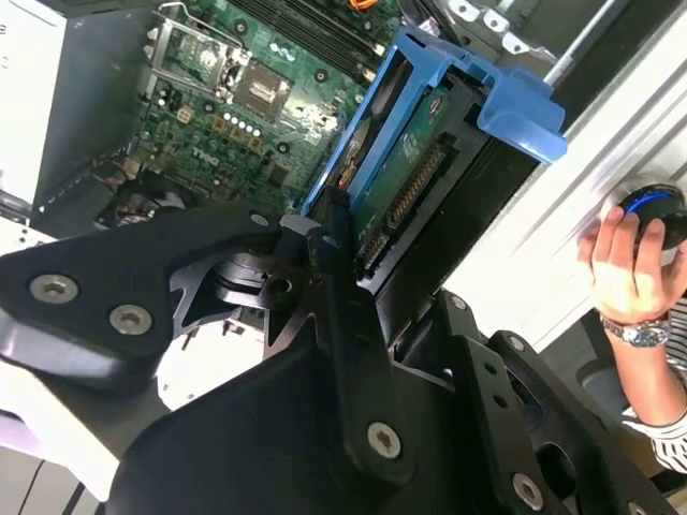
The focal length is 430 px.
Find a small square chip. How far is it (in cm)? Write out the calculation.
Pixel: (263, 90)
Opposite edges: (241, 80), (285, 103)
Size in pixels = sqrt((285 - 241)^2 + (103 - 80)^2) = 50 px
Real size ≈ 4.2 cm
Distance = focal length * real size / size in pixels = 430 * 4.2 / 50 = 36.1 cm
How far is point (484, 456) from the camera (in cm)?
7.1
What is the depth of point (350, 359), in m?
0.075
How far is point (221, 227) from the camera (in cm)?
10.0
